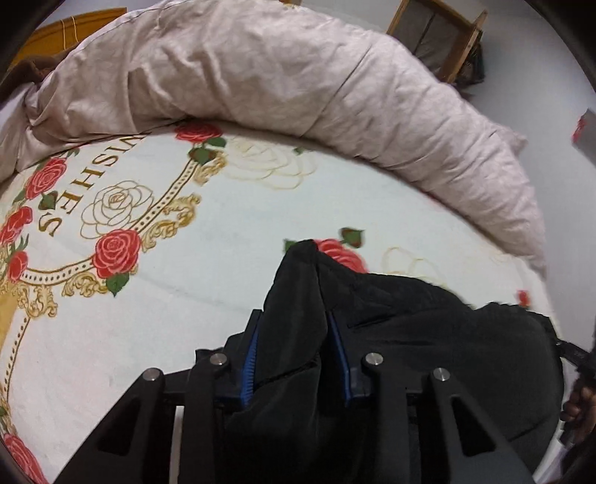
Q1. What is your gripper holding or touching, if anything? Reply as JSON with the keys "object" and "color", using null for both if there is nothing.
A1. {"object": "cloth garment", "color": "black"}

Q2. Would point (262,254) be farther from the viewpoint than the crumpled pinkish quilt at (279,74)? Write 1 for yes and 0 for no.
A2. 0

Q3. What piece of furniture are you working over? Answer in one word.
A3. Bed

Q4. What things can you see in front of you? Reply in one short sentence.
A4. I can see a black piece of clothing, a white sheet printed with red roses, and a crumpled pinkish quilt on a bed.

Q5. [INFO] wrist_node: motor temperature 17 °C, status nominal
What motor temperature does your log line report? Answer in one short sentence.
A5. The log reports a motor temperature of 17 °C.

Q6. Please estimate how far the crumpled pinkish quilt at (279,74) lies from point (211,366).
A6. Approximately 41.2 cm.

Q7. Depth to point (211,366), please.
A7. Approximately 7.3 cm.

